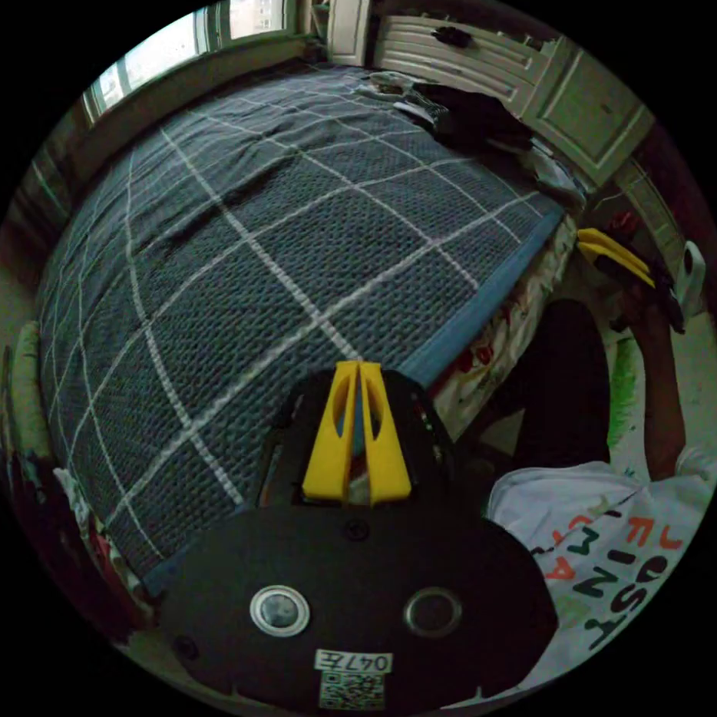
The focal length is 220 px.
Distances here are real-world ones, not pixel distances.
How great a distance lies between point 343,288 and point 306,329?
0.082 metres

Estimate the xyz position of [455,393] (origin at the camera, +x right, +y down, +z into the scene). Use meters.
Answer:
(0.144, 0.051, 0.299)

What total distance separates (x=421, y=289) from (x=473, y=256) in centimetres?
14.8

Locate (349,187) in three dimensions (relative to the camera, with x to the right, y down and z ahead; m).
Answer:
(-0.019, -0.354, 0.370)

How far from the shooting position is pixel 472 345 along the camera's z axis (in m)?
0.314

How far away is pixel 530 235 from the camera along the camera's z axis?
0.376m

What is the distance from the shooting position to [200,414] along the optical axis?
0.795 ft

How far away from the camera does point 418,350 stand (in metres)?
0.278

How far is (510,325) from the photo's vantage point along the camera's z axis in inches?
12.89

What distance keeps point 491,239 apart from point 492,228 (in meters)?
0.044

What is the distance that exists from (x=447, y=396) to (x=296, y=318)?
238 mm

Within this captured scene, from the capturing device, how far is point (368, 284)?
0.307 meters

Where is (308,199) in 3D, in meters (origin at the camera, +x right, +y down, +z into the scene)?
(-0.096, -0.308, 0.352)

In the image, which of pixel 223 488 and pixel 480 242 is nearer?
pixel 223 488

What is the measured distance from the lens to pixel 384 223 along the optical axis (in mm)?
347

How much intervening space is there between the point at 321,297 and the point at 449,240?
26.3 centimetres

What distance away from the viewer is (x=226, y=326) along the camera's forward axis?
277 mm

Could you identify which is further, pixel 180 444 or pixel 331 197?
pixel 331 197

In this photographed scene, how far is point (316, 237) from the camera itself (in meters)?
0.331

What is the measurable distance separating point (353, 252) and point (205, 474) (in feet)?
1.285
